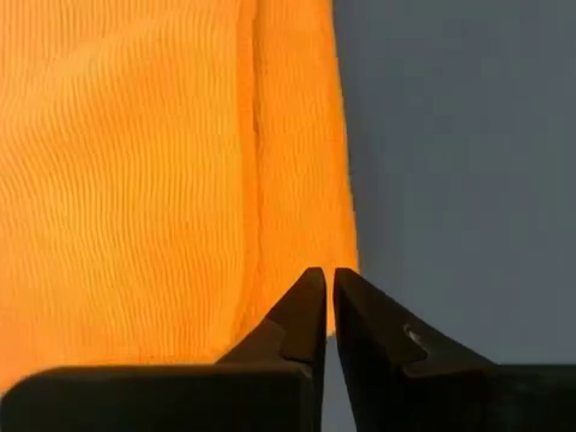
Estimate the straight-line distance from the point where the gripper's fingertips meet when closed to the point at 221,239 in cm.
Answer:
5.4

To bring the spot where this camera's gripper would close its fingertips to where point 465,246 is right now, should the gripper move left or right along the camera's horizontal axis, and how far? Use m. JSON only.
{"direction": "right", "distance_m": 0.063}

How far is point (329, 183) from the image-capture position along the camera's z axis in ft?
0.496

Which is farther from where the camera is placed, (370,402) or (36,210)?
(36,210)

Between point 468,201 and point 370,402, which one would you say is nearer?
point 370,402

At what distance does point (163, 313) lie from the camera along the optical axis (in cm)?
14.9

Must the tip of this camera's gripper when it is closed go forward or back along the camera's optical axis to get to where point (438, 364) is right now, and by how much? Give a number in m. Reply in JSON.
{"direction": "back", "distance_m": 0.053}

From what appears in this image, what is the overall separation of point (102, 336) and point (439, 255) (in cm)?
13.8

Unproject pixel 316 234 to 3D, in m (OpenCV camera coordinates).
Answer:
(0.011, 0.007, 0.153)

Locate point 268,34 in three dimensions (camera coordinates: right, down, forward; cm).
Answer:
(-0.7, -6.7, 14.2)

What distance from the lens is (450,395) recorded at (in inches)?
1.65

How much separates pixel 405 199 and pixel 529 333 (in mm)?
86

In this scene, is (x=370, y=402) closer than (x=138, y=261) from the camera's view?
Yes

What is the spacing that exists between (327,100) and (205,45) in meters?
0.048

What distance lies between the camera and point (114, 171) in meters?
0.142

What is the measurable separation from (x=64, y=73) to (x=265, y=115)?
0.236 ft

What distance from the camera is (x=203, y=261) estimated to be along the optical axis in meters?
0.148

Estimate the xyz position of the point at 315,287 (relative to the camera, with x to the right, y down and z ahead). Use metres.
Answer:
(0.006, 0.017, 0.091)

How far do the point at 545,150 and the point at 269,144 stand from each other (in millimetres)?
113

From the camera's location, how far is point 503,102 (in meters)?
0.153

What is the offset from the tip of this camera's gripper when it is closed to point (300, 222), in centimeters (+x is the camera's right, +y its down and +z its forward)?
(-0.6, -1.7, 4.3)

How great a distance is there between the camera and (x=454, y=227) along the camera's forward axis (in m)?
0.160

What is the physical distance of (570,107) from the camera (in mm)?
155

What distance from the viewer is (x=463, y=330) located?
16.8cm

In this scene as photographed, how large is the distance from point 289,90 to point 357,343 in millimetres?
100
